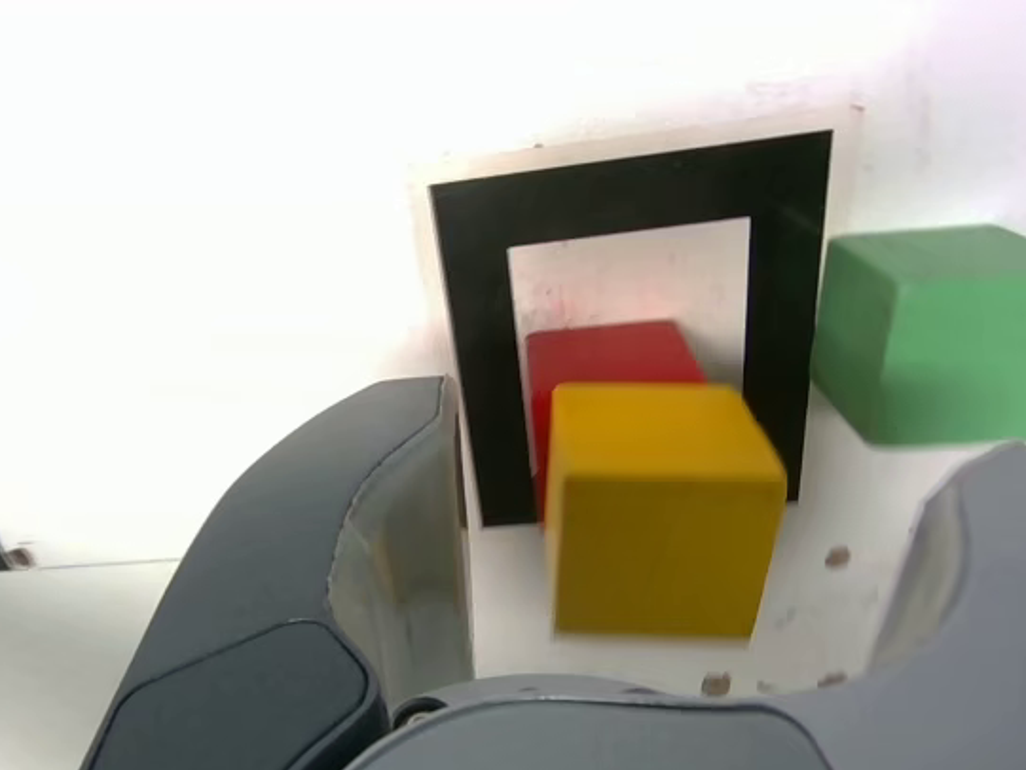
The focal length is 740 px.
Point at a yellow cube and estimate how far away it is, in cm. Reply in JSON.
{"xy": [666, 490], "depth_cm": 13.5}
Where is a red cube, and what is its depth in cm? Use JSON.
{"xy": [640, 351], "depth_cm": 18.5}
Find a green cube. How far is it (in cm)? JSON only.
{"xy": [939, 319], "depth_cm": 15.5}
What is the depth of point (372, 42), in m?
0.173
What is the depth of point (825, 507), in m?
0.226
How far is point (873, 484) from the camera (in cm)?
22.1
